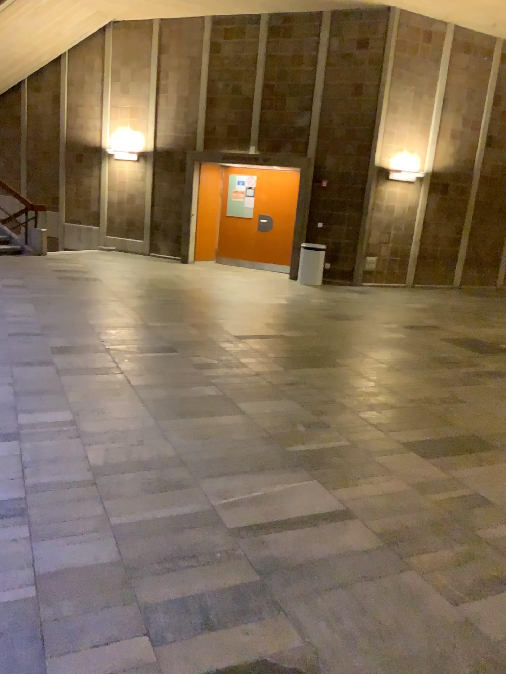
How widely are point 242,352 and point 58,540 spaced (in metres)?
2.95

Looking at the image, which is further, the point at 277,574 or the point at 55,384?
the point at 55,384

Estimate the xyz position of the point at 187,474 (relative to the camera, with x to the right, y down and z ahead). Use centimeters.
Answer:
(-32, 71, 276)

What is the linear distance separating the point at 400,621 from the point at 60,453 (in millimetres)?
1799

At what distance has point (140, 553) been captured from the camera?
2.11 metres

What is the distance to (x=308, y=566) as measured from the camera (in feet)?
6.98

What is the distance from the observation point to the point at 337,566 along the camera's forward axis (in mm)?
2146

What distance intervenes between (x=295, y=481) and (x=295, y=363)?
6.73 feet

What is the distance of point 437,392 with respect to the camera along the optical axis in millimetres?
4355

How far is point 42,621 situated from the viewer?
173 cm

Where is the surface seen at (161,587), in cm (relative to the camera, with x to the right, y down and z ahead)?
(-32, 89, 193)

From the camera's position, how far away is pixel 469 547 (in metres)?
2.35

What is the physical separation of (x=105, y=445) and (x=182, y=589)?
1217 millimetres

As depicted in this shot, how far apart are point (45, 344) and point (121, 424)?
1.78 meters

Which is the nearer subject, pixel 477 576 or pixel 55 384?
pixel 477 576

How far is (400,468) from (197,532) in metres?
1.27

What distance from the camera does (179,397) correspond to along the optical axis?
3820 mm

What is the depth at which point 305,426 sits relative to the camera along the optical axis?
3.51 meters

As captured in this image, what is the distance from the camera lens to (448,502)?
270cm

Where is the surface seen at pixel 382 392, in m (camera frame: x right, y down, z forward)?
(0.99, 0.48, 4.25)
